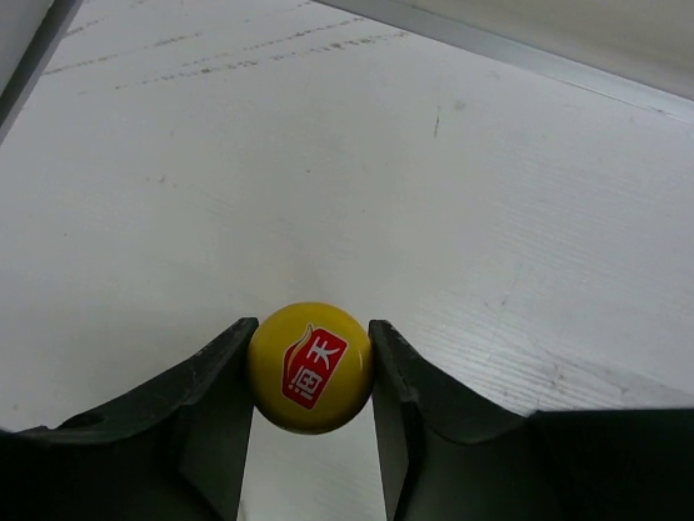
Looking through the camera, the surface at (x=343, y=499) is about 29cm away.
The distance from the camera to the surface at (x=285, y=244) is 33cm.
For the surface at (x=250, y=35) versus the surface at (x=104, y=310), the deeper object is the surface at (x=250, y=35).
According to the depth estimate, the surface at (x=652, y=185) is 35cm from the camera.
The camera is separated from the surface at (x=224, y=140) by 35cm.
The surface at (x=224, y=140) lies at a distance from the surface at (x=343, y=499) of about 25cm.
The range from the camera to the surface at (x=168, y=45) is 37cm.
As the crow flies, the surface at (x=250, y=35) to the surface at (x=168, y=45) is 6cm.
